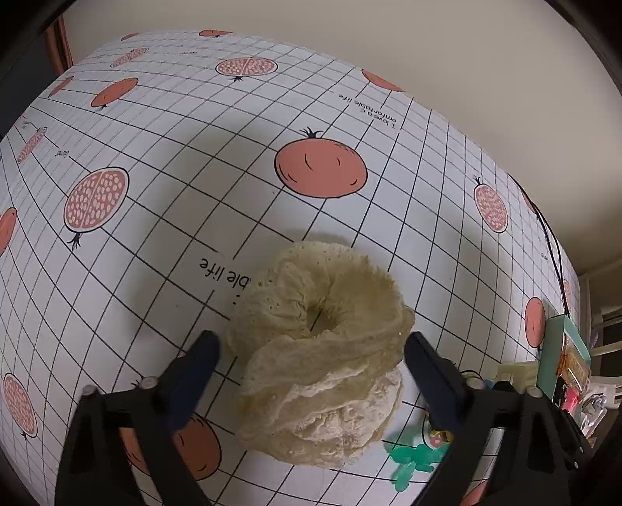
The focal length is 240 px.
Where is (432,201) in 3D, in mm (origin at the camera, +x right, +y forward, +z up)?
(109, 183, 58)

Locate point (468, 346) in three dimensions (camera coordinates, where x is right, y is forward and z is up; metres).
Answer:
(0.127, 0.151, -0.062)

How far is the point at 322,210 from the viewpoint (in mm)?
156

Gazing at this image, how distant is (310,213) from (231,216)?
0.051 meters

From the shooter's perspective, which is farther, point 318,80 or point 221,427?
point 318,80

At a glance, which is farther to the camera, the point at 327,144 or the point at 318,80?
the point at 318,80

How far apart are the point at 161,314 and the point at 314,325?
9.0 cm

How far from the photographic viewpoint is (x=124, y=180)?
133mm

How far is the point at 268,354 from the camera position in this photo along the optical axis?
0.091 m

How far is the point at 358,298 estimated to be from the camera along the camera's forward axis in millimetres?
116

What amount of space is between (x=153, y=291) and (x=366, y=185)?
0.541 feet

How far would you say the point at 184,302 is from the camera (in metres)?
0.122

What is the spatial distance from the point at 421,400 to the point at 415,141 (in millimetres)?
236

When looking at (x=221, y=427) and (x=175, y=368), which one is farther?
(x=221, y=427)

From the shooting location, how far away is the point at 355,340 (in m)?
0.097

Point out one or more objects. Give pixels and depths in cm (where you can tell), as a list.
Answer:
- cream lace scrunchie [323,350]
- green plastic clip [412,459]: 10.5 cm

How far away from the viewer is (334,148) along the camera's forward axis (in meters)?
0.176

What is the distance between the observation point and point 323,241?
0.490 feet
